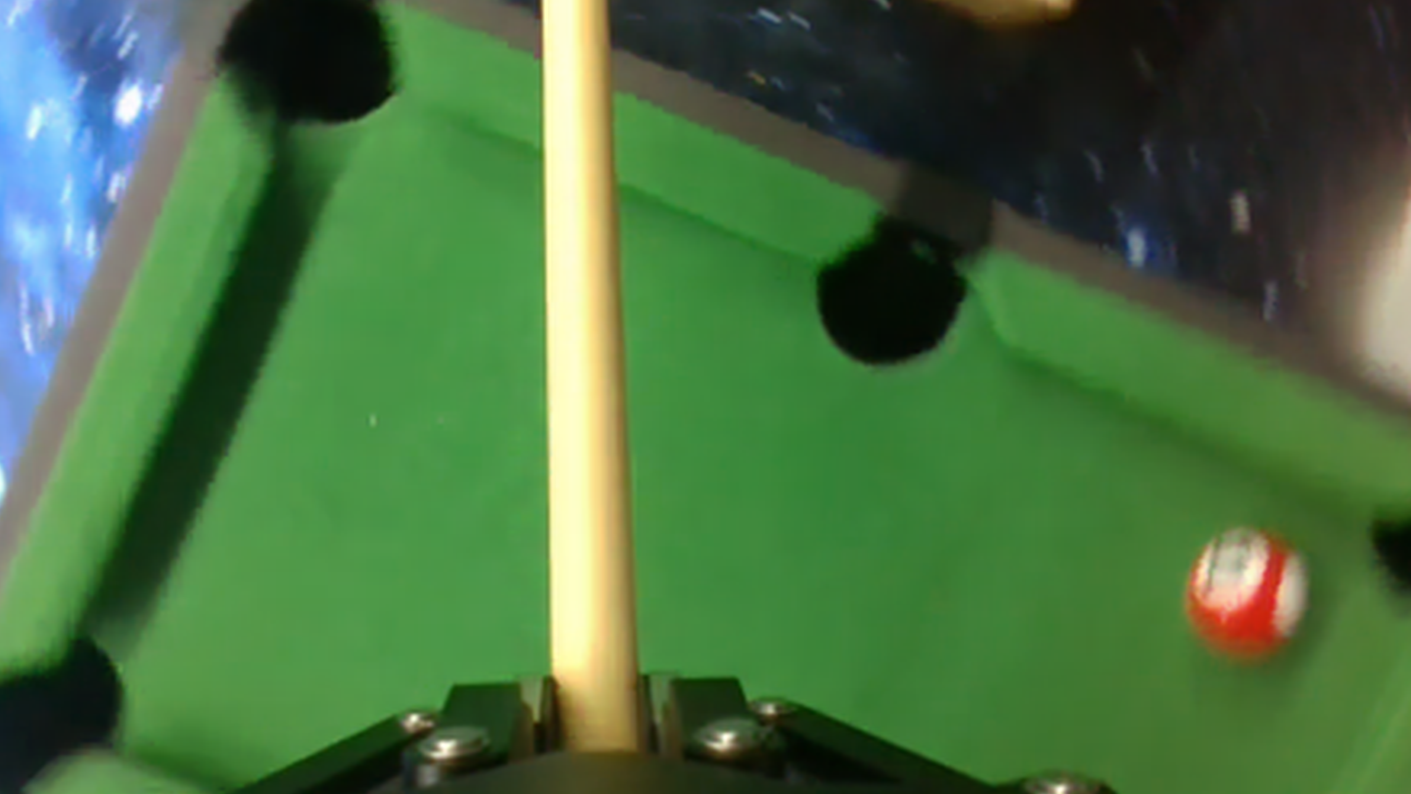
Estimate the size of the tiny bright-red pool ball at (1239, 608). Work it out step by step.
Actual size ≈ 3.1 cm
Endpoints: (1219, 650), (1275, 538)
Size in pixels = √((1275 - 1219)² + (650 - 538)²) = 125 px
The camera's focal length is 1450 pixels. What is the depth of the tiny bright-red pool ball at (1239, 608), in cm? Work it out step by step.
Depth = focal length · actual size / size in pixels = 1450 · 3.1 / 125 = 36.0 cm
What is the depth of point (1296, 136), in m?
0.40
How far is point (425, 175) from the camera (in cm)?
33.7
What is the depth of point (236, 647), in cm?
34.6
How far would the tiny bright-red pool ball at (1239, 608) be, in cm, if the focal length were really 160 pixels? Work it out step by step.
Depth = focal length · actual size / size in pixels = 160 · 3.1 / 125 = 4.0 cm
